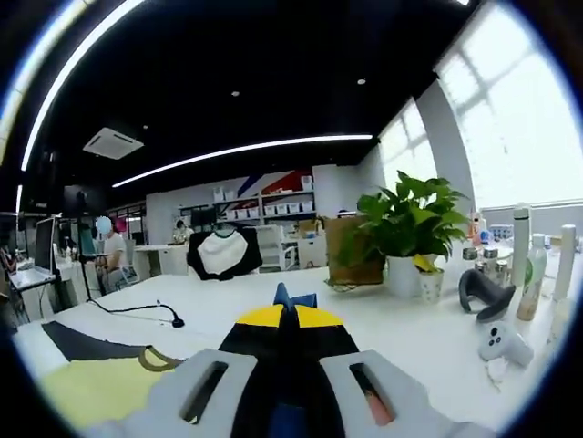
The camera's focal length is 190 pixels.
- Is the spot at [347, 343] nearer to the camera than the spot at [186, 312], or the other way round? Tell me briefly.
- Looks like the spot at [347, 343].
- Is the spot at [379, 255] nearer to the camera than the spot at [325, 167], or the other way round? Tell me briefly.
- Looks like the spot at [379, 255].
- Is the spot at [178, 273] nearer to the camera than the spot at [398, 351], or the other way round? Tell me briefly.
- Looks like the spot at [398, 351].
